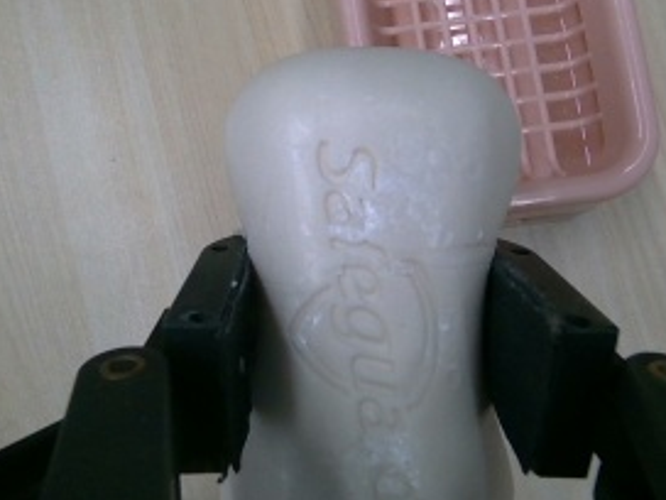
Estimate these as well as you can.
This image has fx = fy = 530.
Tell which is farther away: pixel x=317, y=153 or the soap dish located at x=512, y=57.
The soap dish located at x=512, y=57, by depth.

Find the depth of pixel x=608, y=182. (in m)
Looks like 0.153 m.

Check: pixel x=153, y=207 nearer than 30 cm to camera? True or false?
True.

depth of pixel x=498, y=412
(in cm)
Somewhere near 8.0 cm.

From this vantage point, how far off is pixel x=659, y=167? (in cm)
Maybe 18.7 cm.

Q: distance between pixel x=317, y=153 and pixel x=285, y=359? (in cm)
Estimated: 2.9 cm.

